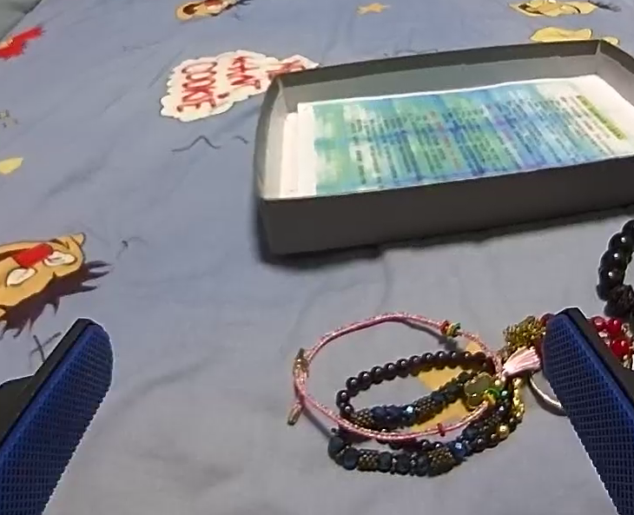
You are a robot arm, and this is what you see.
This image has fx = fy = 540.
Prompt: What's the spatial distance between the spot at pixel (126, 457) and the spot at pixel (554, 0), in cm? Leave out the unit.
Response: 72.1

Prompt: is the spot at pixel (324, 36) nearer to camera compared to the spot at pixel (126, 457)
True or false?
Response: false

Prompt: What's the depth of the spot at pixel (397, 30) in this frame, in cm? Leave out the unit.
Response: 56.9

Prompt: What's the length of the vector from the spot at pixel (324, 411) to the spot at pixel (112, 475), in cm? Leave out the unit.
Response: 9.1

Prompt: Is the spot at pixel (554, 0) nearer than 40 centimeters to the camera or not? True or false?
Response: false

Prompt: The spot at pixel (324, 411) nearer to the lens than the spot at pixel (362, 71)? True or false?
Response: true

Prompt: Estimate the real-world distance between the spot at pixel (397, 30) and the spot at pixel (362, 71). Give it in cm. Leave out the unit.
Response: 19.3

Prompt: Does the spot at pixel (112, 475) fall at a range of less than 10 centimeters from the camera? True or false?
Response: false

